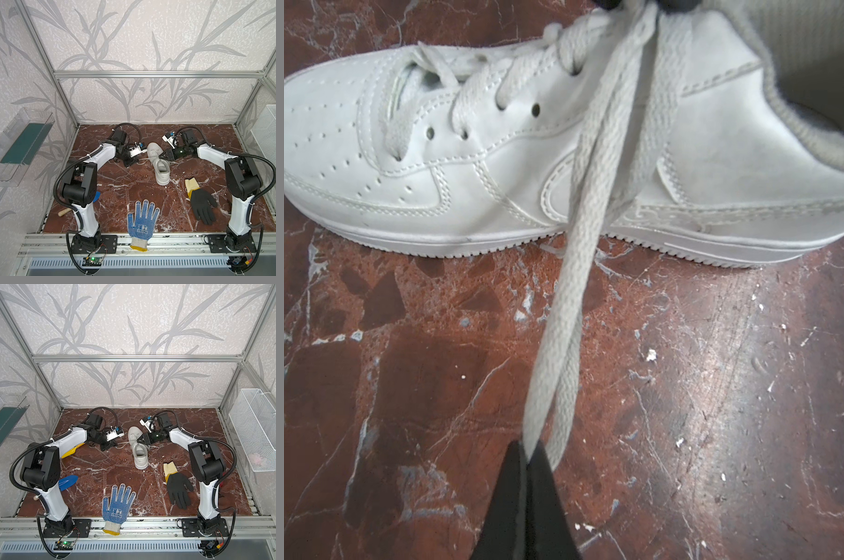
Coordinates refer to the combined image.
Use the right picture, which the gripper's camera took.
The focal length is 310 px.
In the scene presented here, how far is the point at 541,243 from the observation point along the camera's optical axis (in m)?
0.18

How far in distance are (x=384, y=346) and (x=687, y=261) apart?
0.17 metres

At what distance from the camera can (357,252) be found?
0.547ft

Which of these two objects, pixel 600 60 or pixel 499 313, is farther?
pixel 499 313

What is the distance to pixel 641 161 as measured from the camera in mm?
95

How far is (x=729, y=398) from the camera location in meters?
0.18

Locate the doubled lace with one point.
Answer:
(565, 290)

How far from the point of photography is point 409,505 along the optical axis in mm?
151

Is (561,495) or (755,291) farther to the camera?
(755,291)

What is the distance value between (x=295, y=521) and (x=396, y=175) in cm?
17.0

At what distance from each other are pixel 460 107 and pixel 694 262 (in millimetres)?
143

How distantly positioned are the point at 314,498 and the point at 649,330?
19.2cm

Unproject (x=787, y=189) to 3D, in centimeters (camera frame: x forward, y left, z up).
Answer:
(10.1, -6.4, 2.5)

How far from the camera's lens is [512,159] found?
0.354 feet

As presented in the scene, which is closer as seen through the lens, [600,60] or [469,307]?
[600,60]

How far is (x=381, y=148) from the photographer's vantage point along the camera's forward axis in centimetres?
11.0

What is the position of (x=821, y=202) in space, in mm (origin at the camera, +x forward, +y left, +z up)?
(105, -76, 22)

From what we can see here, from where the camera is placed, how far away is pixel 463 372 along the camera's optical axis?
0.537 feet
